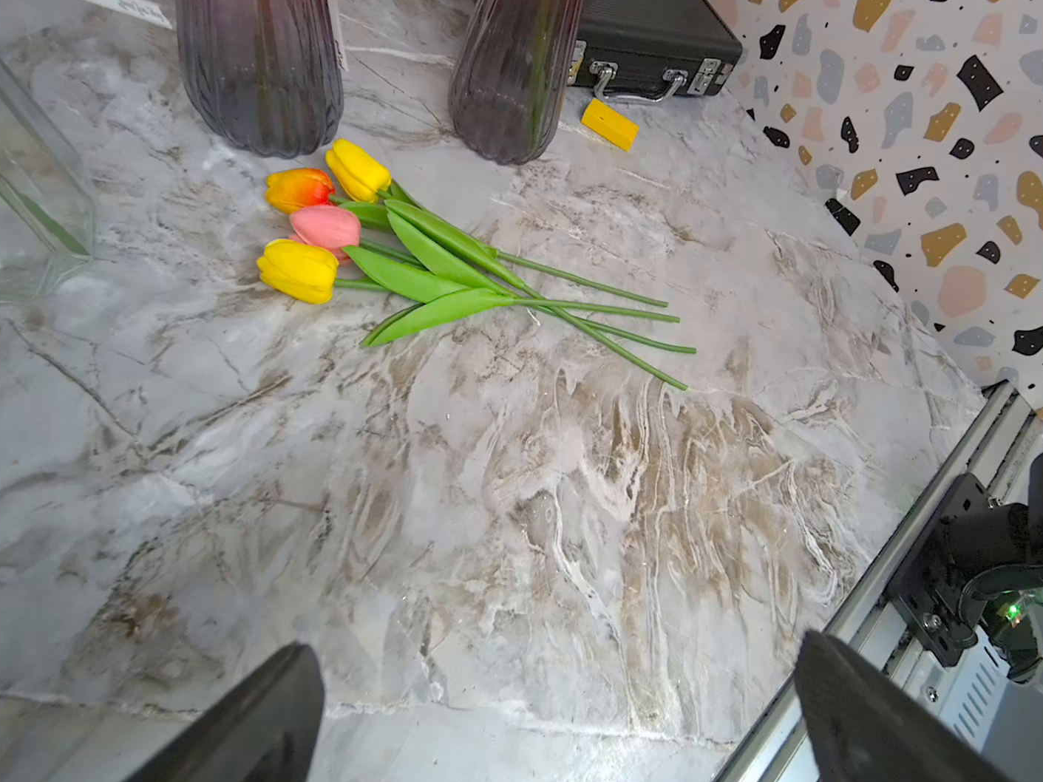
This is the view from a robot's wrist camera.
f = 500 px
How wide should I open the fingers to get around the yellow tulip at x=295, y=267?
Answer:
31 millimetres
need distance the pink tulip at x=324, y=225 to the yellow tulip at x=295, y=267
Answer:
33 millimetres
